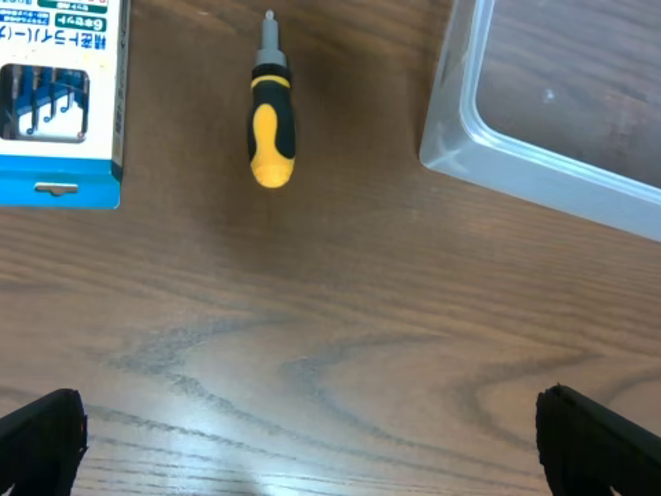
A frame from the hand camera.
Need to know if the spot at pixel x=439, y=190 is further from the camera than the spot at pixel x=114, y=175.

Yes.

I'd like the distance from the camera to the spot at pixel x=137, y=149.

0.281 meters.

How far is the spot at pixel x=114, y=175 away from the spot at pixel x=145, y=396?

0.136 meters.

What distance is the spot at pixel x=145, y=396 from the camera at?

0.273 meters.

